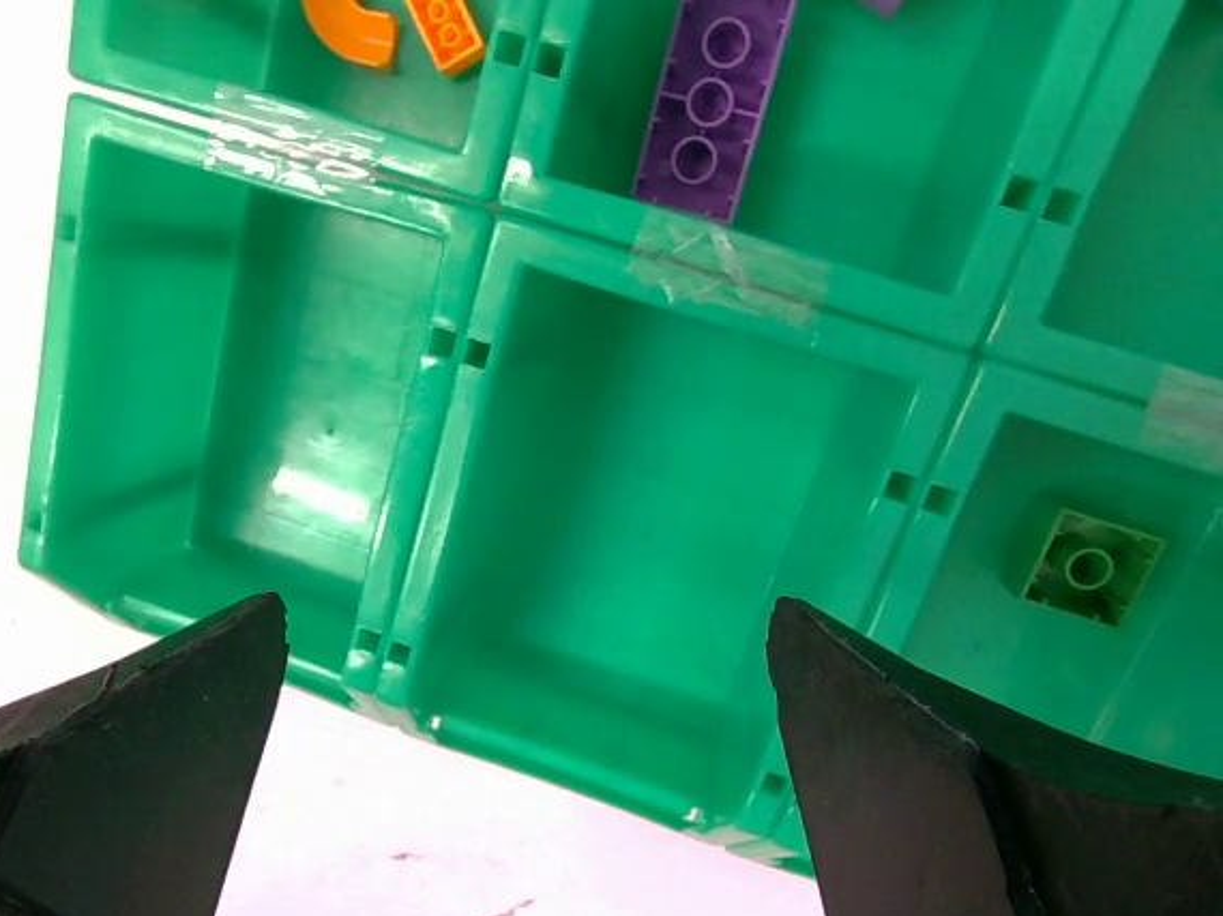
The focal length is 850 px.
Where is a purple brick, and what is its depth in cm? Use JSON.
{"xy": [730, 41], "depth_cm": 23.7}
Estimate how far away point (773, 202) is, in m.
0.263
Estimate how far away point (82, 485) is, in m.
0.264
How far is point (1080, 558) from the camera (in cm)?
25.8
